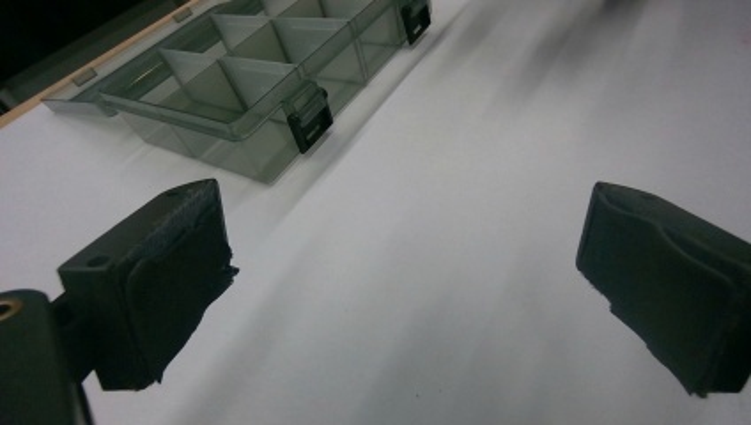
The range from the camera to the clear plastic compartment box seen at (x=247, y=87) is 23 cm.
